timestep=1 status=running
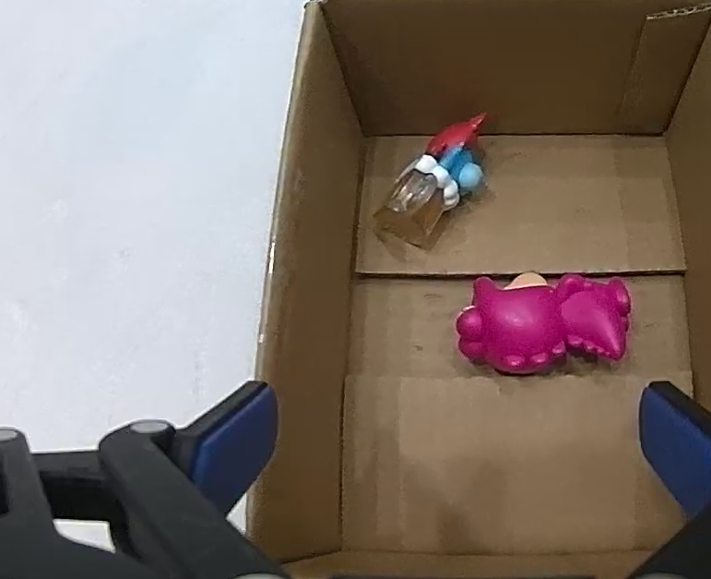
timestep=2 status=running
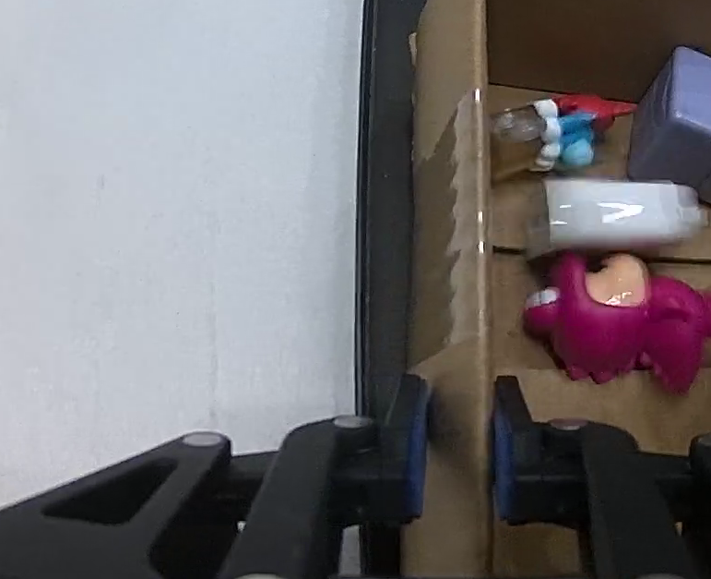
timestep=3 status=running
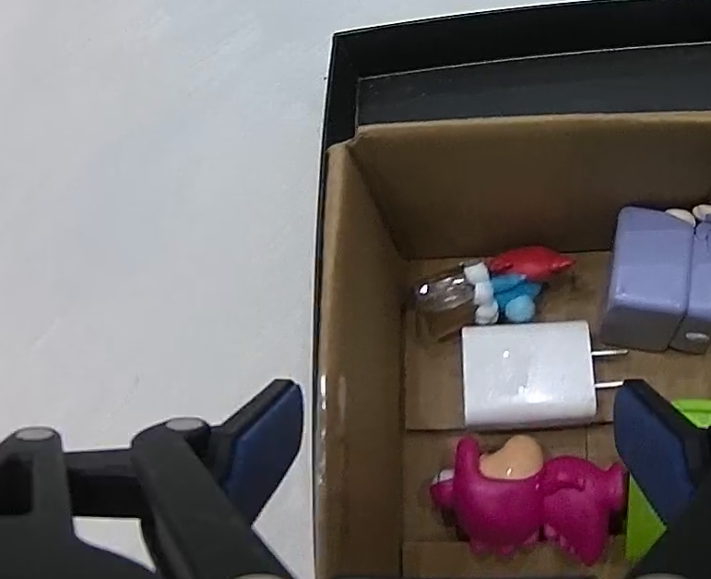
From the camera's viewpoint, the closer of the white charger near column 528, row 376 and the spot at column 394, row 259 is the white charger near column 528, row 376.
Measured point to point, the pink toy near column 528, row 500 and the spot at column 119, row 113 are 30.8 centimeters apart.
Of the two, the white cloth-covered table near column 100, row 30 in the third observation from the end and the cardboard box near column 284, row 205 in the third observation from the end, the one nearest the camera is the cardboard box.
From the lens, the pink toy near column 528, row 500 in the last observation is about 21.7 centimeters away.
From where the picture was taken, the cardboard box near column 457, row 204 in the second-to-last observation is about 15.2 centimeters away.
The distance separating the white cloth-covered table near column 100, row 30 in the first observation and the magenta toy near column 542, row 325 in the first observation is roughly 34.2 centimeters.
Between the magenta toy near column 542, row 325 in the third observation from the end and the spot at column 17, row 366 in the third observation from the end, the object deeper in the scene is the spot at column 17, row 366 in the third observation from the end.
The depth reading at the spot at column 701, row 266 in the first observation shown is 24.6 centimeters.
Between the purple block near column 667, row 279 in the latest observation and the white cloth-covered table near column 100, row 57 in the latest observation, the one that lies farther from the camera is the white cloth-covered table.
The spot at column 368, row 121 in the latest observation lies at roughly 32.3 centimeters from the camera.
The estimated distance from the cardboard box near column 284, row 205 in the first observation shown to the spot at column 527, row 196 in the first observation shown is 12.7 centimeters.
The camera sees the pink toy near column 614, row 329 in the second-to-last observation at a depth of 20.5 centimeters.
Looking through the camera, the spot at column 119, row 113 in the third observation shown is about 38.0 centimeters away.
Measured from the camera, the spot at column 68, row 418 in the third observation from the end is 31.7 centimeters away.
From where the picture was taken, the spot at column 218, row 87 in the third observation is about 36.4 centimeters away.
